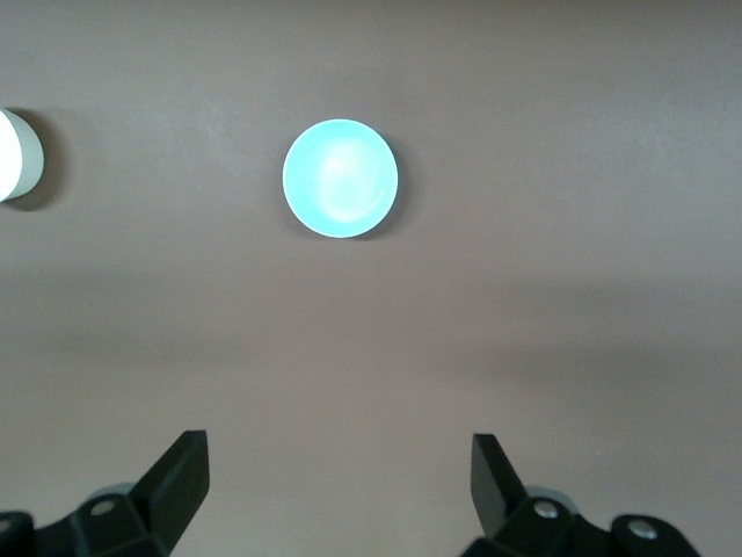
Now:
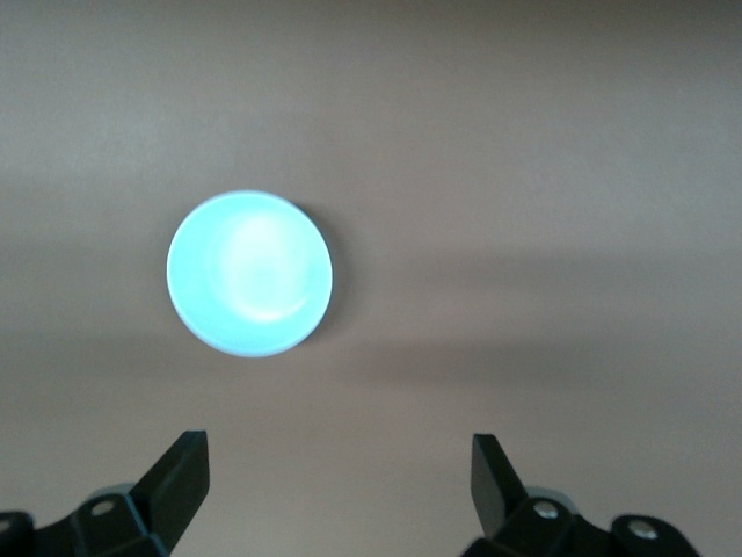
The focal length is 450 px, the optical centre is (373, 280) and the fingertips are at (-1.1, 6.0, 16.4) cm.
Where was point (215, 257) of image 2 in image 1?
[314, 170]
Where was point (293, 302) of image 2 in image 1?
[366, 206]
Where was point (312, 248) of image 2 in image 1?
[383, 165]
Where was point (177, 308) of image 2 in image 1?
[287, 200]
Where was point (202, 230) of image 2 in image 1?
[307, 149]
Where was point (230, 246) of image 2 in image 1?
[325, 163]
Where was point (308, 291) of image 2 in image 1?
[377, 198]
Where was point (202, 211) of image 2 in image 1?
[309, 133]
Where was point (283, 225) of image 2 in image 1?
[365, 148]
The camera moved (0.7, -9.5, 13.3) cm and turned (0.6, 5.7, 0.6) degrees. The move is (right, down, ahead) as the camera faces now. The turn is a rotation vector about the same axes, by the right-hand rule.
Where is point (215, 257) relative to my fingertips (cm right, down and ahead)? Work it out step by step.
In image 1: (314, 170)
Lens distortion: small
With the camera's turn undone = (314, 170) rotated by (-0.6, -5.7, -0.6) degrees = (267, 174)
Disparity in y = 174 - 257 = -83 px
Pixels from centre = 174 - 280 = -106 px
Depth = (focal length * move down - pixels from centre * move ahead) / disparity = (450 * (-9.5) - (-106) * 13.3) / (-83) = (-4275 - (-1409.8)) / (-83) = -2865.2 / (-83) = 34.5 cm
Right of the camera: about -12.3 cm
Down from the camera: about -1.8 cm
From the fingertips = (right, down, depth) - fingertips = (-12.3, -1.8, 34.5) - (-1.1, 6.0, 16.4) = (-11.2, -7.8, 18.1) cm
Is that point where the fingertips would close? no
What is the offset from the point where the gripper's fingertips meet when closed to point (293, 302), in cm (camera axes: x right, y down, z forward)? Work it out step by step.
In image 1: (366, 206)
Lens distortion: small
With the camera's turn undone = (366, 206) rotated by (-0.6, -5.7, -0.6) degrees = (320, 211)
Disparity in y = 211 - 302 = -91 px
Pixels from centre = 211 - 280 = -69 px
Depth = (focal length * move down - pixels from centre * move ahead) / disparity = (450 * (-9.5) - (-69) * 13.3) / (-91) = (-4275 - (-917.7)) / (-91) = -3357.3 / (-91) = 36.9 cm
Right of the camera = (x - centre x) * depth / focal length = (293 - 373) * 36.9 / 450 = -6.6 cm
Down from the camera = (y - centre y) * depth / focal length = (302 - 280) * 36.9 / 450 = 1.8 cm
From the fingertips = (right, down, depth) - fingertips = (-6.6, 1.8, 36.9) - (-1.1, 6.0, 16.4) = (-5.5, -4.2, 20.5) cm
Is that point where the fingertips would close? no
